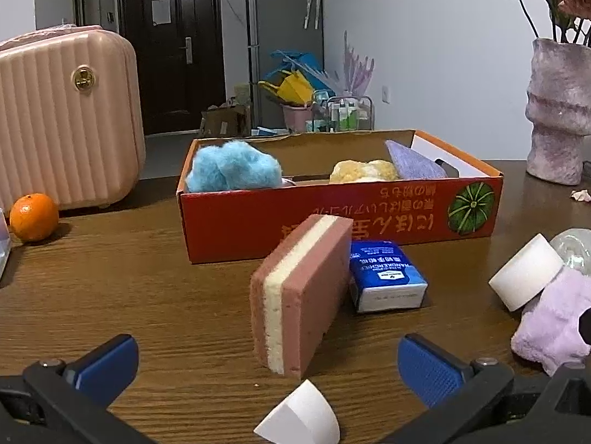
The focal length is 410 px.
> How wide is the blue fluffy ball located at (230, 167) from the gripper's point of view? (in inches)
1.7 inches
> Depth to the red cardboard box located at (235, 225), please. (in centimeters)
I'd estimate 36.2 centimeters.
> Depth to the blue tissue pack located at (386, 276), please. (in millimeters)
It's roughly 295 millimeters from the lens.
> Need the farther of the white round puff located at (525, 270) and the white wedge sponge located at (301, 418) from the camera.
It would be the white round puff.
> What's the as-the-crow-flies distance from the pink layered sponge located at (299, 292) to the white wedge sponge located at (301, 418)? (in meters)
Looks like 0.066 meters.
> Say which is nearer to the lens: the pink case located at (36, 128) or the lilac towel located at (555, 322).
Looks like the lilac towel.
